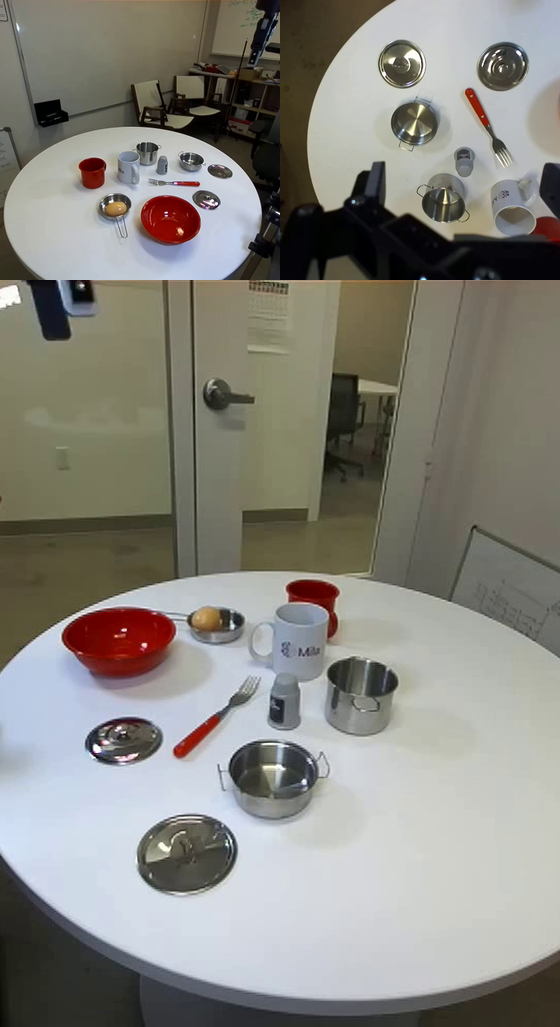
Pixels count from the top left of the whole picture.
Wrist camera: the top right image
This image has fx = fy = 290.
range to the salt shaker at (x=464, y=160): 599 mm
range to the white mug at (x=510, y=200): 572 mm
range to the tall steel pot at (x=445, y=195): 642 mm
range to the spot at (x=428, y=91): 601 mm
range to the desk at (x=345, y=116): 670 mm
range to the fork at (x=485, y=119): 589 mm
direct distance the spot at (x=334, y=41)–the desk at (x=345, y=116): 982 mm
